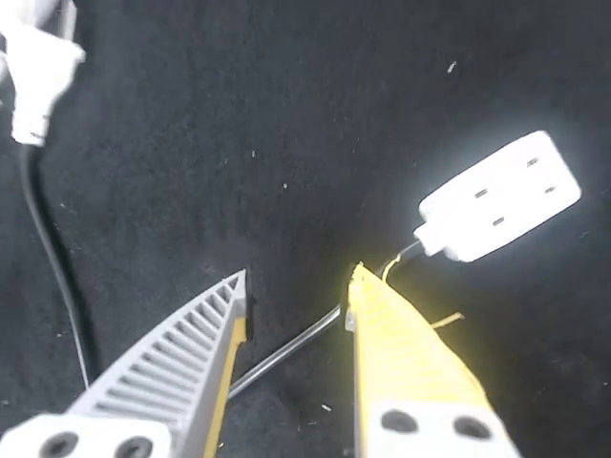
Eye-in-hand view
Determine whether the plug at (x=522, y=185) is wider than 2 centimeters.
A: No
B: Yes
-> B: Yes
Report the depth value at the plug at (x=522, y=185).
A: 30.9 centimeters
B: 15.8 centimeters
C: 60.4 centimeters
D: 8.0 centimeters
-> B: 15.8 centimeters
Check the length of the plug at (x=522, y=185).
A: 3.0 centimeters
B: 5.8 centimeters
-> B: 5.8 centimeters
